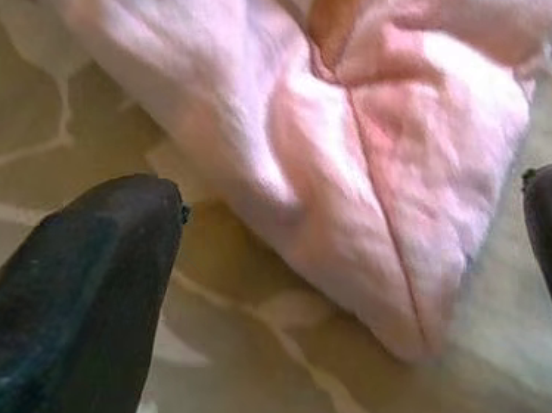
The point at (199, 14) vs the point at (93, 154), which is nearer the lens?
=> The point at (199, 14)
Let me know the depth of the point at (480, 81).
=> Approximately 11.7 centimetres
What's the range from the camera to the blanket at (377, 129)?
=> Approximately 11.3 centimetres
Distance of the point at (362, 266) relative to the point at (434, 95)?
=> Approximately 3.8 centimetres
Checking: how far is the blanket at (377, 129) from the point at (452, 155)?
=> Approximately 1.6 centimetres
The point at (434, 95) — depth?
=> Approximately 11.5 centimetres
